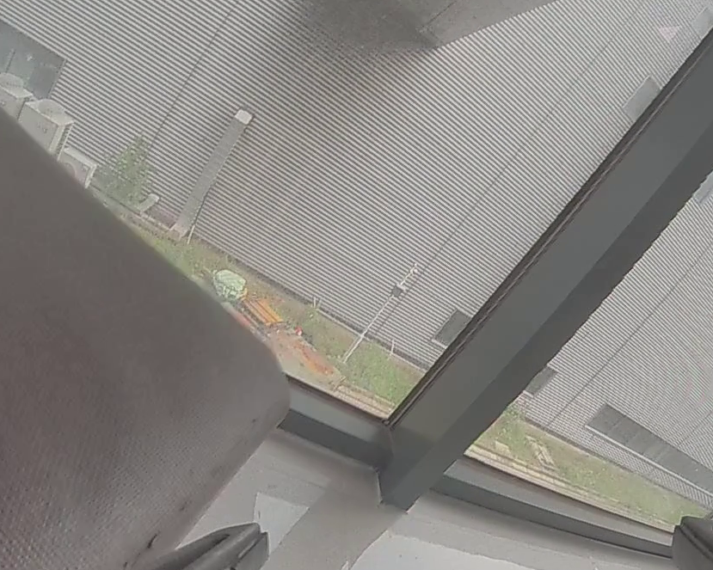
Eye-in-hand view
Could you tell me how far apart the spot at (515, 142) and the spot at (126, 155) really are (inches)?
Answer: 23.8
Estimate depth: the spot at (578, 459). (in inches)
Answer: 37.6
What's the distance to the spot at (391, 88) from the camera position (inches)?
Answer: 24.9
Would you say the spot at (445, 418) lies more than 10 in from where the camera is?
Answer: yes
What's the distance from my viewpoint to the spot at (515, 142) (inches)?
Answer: 26.2
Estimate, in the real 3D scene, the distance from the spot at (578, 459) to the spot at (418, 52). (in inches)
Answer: 37.9
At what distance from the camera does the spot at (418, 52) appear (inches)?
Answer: 24.0
